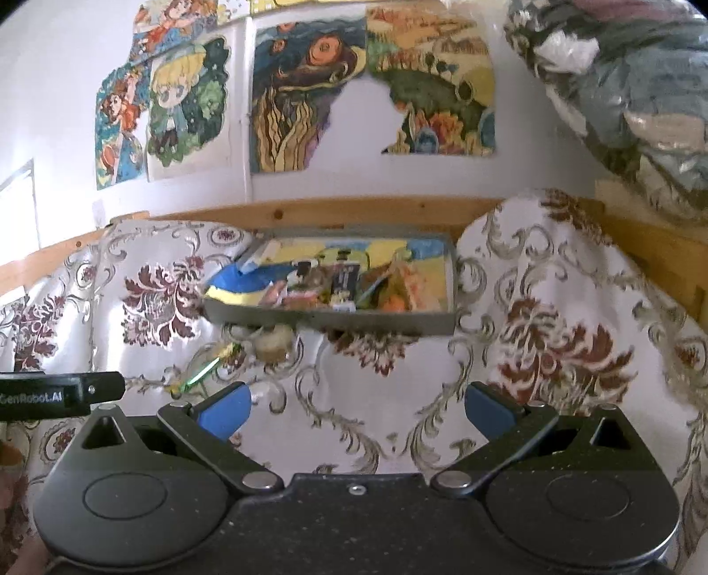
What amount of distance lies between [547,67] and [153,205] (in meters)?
0.93

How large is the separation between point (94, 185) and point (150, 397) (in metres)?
0.83

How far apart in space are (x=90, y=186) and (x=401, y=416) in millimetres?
1080

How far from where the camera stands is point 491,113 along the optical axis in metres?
0.57

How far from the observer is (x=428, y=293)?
1.364ft

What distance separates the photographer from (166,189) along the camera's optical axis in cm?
70.6

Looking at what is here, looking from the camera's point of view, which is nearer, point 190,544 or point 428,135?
point 190,544

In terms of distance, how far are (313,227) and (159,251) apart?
301mm

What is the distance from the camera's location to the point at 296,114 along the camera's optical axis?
617 millimetres

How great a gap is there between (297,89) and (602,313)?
68.9cm

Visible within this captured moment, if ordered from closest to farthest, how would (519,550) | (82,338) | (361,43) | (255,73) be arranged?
(519,550)
(82,338)
(361,43)
(255,73)

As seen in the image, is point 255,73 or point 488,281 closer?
point 488,281

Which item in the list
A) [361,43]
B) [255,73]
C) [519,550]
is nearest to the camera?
[519,550]

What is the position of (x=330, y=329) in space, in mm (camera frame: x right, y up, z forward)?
(-35, -31, 417)

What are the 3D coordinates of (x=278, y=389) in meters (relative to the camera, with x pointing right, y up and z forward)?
(-0.089, -0.096, 0.355)

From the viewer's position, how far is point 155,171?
693 millimetres

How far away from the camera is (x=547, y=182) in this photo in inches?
23.49

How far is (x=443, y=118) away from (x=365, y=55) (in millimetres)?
217

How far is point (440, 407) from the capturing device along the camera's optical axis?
1.091 feet

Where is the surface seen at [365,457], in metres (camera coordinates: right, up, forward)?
(0.007, -0.144, 0.289)

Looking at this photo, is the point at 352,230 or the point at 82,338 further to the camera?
the point at 352,230

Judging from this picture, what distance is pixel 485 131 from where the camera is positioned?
1.915 feet

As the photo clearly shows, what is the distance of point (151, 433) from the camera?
0.07 metres
